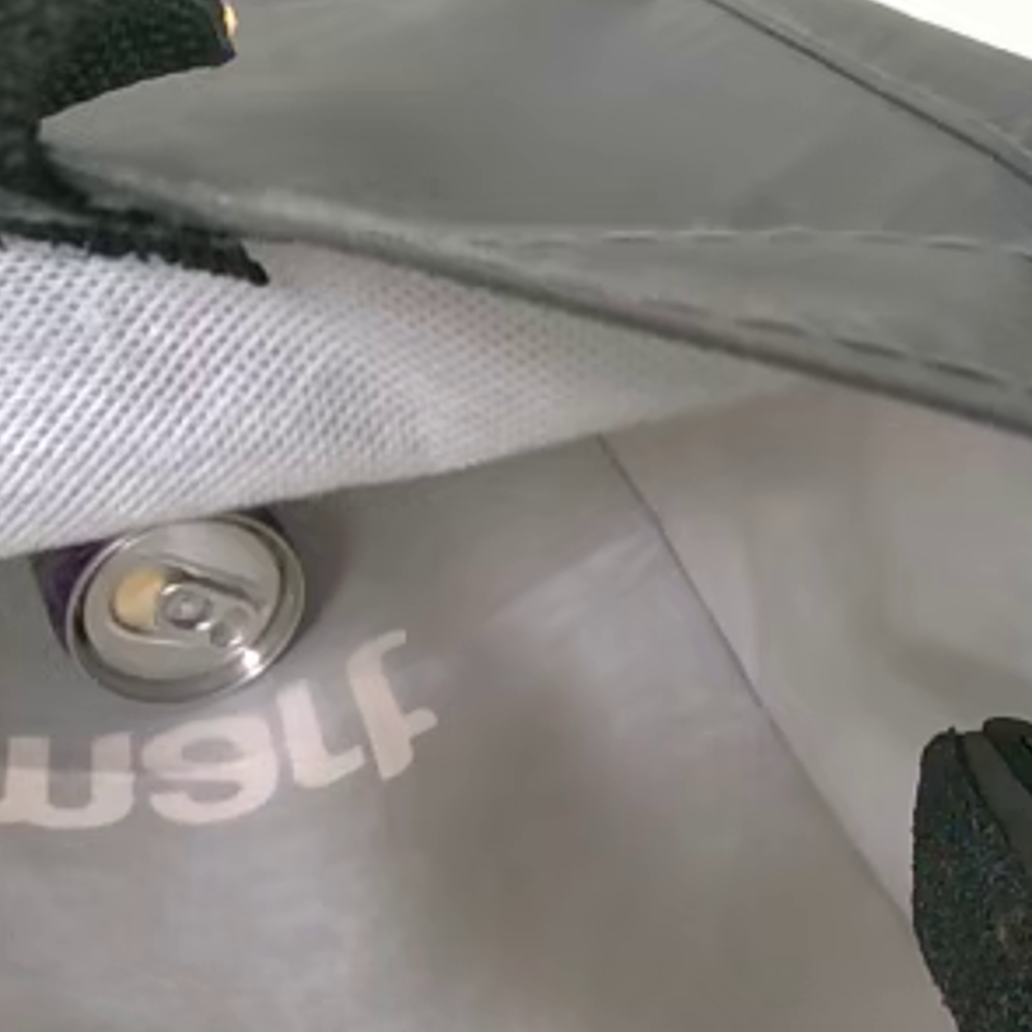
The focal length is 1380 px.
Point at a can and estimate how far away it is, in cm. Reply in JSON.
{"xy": [176, 610], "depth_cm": 31.3}
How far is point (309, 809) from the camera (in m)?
0.306
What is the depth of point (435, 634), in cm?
31.9
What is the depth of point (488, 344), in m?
0.122
